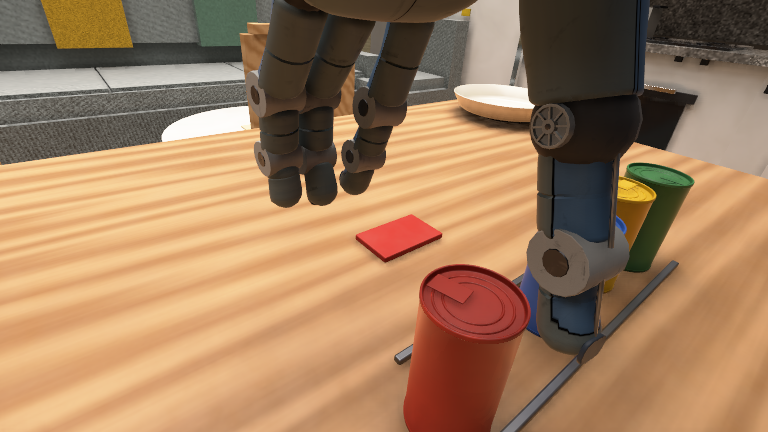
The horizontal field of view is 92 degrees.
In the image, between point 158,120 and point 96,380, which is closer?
point 96,380

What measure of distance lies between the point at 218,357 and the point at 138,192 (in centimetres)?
34.1

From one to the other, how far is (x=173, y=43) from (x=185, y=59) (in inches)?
4.47

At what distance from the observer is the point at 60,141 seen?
1775 millimetres

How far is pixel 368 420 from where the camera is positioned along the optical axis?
0.846 feet

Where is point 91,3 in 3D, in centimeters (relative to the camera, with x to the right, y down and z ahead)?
(-161.4, -117.2, 206.0)

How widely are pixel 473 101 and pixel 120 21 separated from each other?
2318 mm

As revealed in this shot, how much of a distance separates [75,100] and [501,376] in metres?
2.276

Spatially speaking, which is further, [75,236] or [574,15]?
[75,236]

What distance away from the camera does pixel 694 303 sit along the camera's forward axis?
1.265 feet

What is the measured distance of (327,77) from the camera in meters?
0.225

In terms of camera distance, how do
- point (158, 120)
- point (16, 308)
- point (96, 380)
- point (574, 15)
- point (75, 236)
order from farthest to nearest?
point (158, 120) → point (75, 236) → point (16, 308) → point (96, 380) → point (574, 15)

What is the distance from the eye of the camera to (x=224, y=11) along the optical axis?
8.102 ft

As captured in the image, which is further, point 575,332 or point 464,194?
point 464,194

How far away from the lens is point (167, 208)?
1.598 feet

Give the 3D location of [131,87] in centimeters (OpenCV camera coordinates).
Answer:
(-128.5, -65.4, 190.0)

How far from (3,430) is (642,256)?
56.6 cm

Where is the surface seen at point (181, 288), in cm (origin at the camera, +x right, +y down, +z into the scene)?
(-19.5, 7.0, 36.0)

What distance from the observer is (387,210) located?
517 millimetres

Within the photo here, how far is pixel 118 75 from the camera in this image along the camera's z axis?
6.926 ft

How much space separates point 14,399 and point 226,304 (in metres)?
0.147

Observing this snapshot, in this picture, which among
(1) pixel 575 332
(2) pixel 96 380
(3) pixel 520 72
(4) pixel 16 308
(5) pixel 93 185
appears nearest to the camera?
(1) pixel 575 332

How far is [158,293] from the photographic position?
0.352 m
